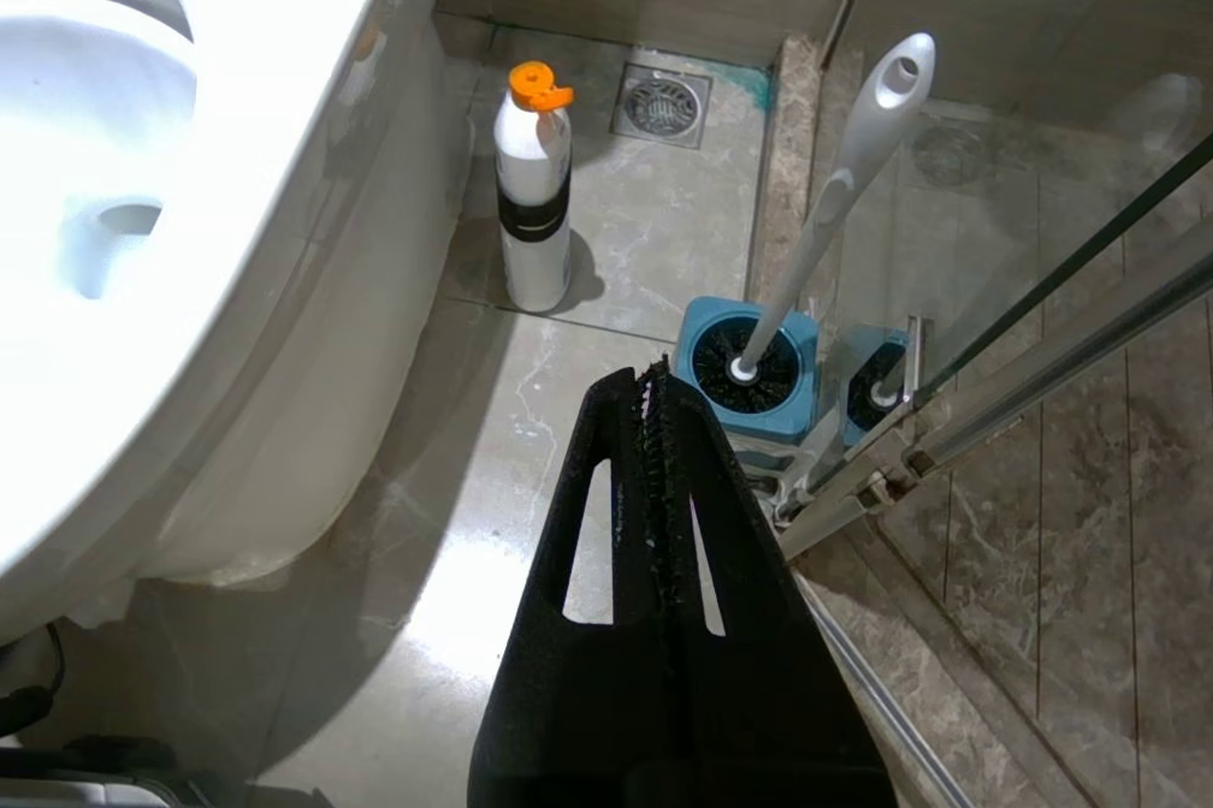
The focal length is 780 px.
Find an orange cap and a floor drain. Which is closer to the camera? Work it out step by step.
Orange cap: pixel (532, 84), depth ≈ 51.1 cm
Floor drain: pixel (662, 107), depth ≈ 84.6 cm
Comparison: 51.1 < 84.6
Closer: orange cap
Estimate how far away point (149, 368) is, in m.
0.310
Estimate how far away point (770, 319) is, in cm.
50.2
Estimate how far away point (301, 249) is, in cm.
38.3
